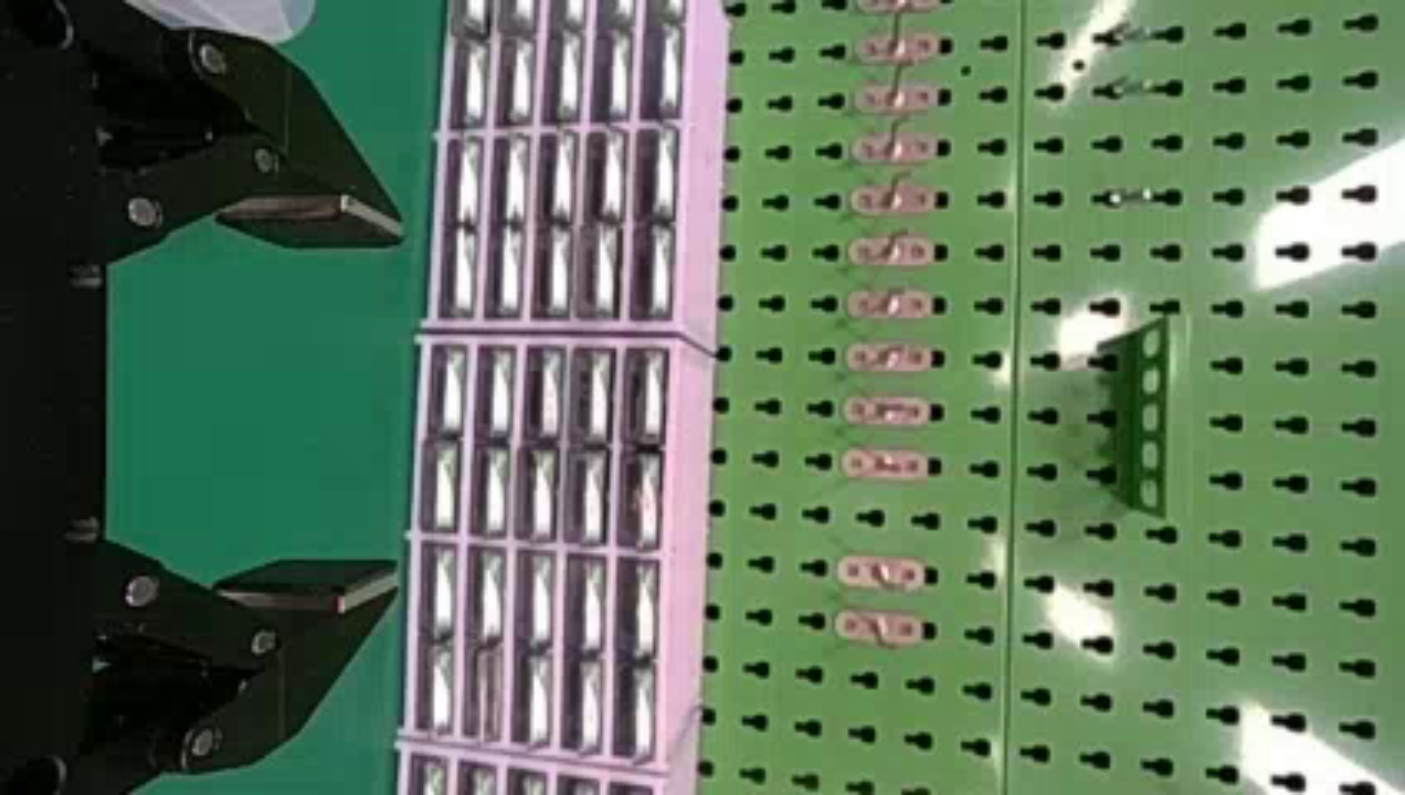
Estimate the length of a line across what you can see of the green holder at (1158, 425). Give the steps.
Physical span: about 15.4 cm
Edges: (1134, 329), (1134, 508)
Apparent span = 508 - 329 = 179 px
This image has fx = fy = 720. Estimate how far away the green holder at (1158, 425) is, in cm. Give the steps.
Depth = focal length * physical span / apparent span = 720 * 15.4 / 179 = 61.9 cm
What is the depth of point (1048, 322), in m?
0.648
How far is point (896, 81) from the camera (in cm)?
68.5
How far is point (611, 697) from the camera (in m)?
0.546
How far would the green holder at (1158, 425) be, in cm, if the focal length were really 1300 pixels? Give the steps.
Depth = focal length * physical span / apparent span = 1300 * 15.4 / 179 = 111.8 cm
